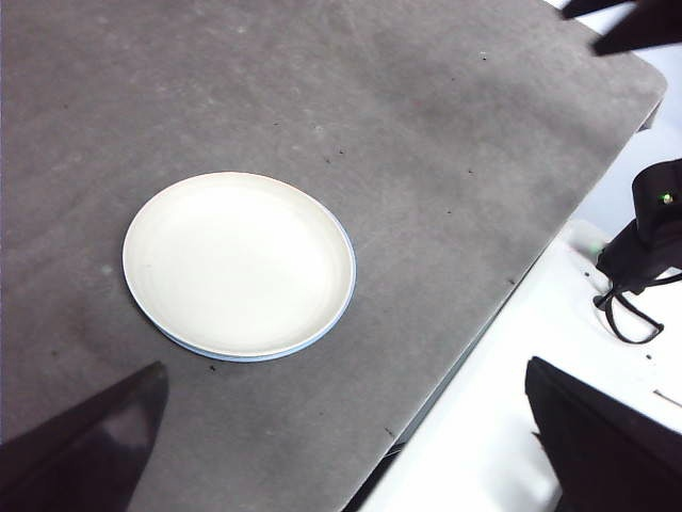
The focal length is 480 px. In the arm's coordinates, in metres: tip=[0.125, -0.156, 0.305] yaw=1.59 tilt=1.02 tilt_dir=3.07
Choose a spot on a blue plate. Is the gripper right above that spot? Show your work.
Blue plate: at (257, 357)
Going straight down, the gripper lands: below the image
Offset right in the image ≈ -0.037 m
Offset up in the image ≈ 0.134 m
Image right, in the arm's axes = (cos(yaw), sin(yaw)) = (cos(1.59), sin(1.59)) = (-0.019, 1.000)
Image up, in the arm's axes = (-sin(yaw), cos(yaw)) = (-1.000, -0.019)
Move = offset right × image right + offset up × image up = -0.037 × (-0.019, 1.000) + 0.134 × (-1.000, -0.019) = (-0.133, -0.040) m
Target = tip + move = (0.125, -0.156) + (-0.133, -0.040) = (-0.008, -0.196) m
Distance to move = √((-0.133)² + (-0.040)²) = 0.139 m
Lined up (within 0.02 m)? 0.139 ≥ 0.02, so no
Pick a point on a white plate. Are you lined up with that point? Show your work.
White plate: at (238, 261)
Going straight down, the gripper lands: below the image
Offset right in the image ≈ -0.068 m
Offset up in the image ≈ 0.231 m
Image right, in the arm's axes = (cos(yaw), sin(yaw)) = (cos(1.59), sin(1.59)) = (-0.019, 1.000)
Image up, in the arm's axes = (-sin(yaw), cos(yaw)) = (-1.000, -0.019)
Move = offset right × image right + offset up × image up = -0.068 × (-0.019, 1.000) + 0.231 × (-1.000, -0.019) = (-0.230, -0.072) m
Target = tip + move = (0.125, -0.156) + (-0.230, -0.072) = (-0.105, -0.228) m
Distance to move = √((-0.230)² + (-0.072)²) = 0.241 m
Lined up (within 0.02 m)? 0.241 ≥ 0.02, so no
